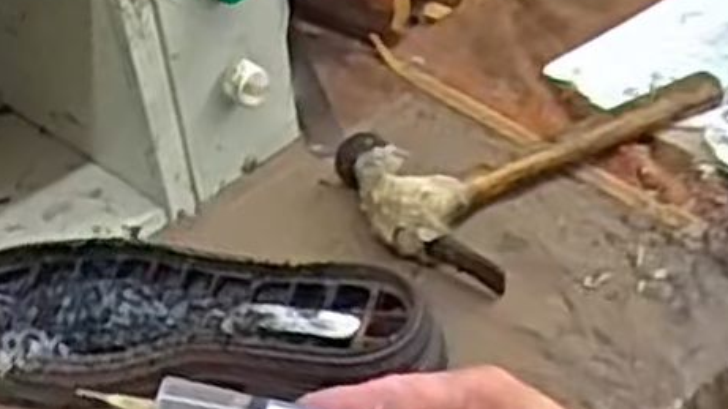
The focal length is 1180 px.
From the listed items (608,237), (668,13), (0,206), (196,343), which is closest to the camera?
(196,343)

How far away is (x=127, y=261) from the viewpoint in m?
0.64

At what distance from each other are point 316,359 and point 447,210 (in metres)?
0.14

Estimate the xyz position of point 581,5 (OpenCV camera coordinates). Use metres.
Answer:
(0.152, -0.139, 0.817)

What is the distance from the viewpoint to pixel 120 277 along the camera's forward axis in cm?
63.8

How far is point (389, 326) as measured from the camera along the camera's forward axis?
58.1cm

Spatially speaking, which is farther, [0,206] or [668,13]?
[668,13]

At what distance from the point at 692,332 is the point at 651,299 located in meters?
0.03

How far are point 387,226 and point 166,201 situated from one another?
140 millimetres

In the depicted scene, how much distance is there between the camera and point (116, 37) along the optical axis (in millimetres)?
629

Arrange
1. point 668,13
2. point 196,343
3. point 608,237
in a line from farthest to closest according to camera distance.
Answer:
point 668,13 → point 608,237 → point 196,343

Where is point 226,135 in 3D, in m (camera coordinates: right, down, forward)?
(-0.081, -0.041, 0.701)

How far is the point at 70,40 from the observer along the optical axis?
678mm

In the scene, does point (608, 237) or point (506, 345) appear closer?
point (506, 345)

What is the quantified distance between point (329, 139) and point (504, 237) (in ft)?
0.46

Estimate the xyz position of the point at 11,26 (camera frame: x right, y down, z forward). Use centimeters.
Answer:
(-21.0, -10.7, 70.6)

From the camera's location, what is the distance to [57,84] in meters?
0.72

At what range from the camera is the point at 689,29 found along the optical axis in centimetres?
79.0

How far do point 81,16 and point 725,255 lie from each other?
0.37 m

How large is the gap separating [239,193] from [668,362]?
0.28 meters

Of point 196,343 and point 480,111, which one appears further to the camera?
point 480,111

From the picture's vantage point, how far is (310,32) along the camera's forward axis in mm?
840

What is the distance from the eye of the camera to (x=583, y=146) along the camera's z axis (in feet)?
2.27
